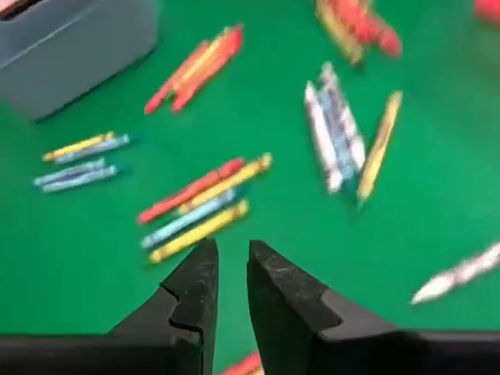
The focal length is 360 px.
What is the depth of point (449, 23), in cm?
27.1
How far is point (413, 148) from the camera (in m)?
0.239
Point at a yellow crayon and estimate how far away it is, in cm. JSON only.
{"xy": [237, 211], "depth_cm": 25.9}
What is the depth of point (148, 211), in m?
0.288
